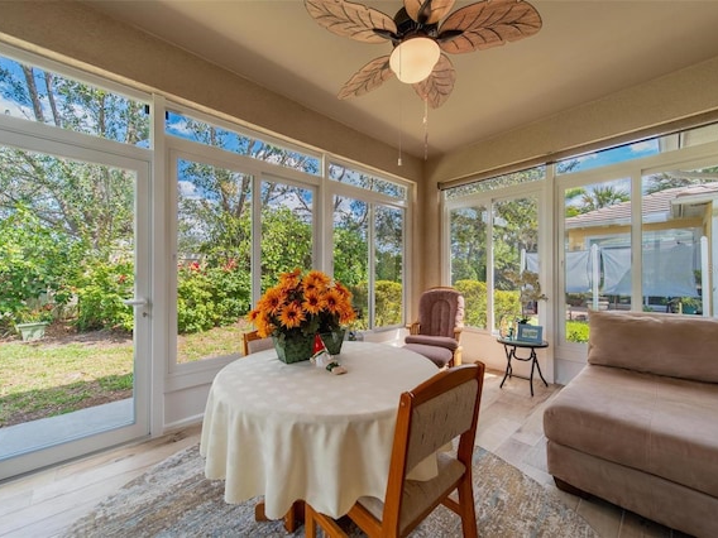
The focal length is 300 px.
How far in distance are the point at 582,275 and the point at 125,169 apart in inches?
165

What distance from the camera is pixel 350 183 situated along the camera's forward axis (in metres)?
3.54

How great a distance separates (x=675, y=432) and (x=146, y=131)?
358 cm

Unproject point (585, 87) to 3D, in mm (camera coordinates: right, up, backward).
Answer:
(2009, 1613, -2717)

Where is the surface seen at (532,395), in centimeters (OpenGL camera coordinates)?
(168, -124, -295)

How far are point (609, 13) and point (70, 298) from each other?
392 cm

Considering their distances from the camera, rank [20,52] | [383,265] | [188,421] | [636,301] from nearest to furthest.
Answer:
[20,52]
[188,421]
[636,301]
[383,265]

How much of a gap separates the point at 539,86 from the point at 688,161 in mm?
1383

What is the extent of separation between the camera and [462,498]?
1229 millimetres

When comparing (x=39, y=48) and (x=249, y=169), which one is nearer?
(x=39, y=48)

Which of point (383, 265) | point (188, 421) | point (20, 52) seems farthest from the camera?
point (383, 265)

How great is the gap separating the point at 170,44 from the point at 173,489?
9.70 feet

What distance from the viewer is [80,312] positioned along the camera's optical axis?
6.20 ft

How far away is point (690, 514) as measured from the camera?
4.43ft

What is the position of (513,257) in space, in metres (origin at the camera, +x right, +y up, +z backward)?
(1.83, 0.14, -3.60)

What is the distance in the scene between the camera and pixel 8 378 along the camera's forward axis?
65.7 inches

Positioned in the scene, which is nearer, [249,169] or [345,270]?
[249,169]

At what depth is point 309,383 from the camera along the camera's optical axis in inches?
47.3

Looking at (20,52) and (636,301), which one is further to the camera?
(636,301)

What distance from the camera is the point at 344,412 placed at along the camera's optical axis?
0.96 m

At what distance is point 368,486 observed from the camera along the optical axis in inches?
37.5

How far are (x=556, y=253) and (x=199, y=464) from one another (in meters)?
3.73

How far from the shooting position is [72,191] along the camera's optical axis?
187 cm
